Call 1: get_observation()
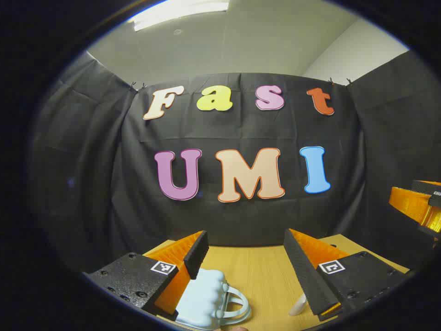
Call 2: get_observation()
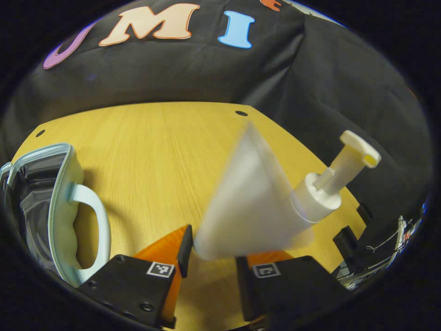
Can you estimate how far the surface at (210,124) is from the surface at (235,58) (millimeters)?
393 mm

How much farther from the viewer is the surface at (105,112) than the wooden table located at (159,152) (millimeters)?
95 mm

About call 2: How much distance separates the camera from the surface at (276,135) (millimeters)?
451 mm

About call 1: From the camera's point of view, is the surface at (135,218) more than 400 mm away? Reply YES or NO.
YES

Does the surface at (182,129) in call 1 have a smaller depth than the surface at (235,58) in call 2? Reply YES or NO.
NO

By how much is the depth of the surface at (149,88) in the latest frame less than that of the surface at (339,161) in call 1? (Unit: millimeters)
224 mm

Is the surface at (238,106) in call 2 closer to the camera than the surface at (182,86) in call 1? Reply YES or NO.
YES

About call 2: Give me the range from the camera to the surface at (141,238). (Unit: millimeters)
143 mm

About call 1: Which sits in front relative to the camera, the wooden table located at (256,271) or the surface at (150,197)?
the wooden table located at (256,271)

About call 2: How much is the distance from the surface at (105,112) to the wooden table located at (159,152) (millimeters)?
352 mm

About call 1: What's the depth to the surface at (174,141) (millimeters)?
809 mm

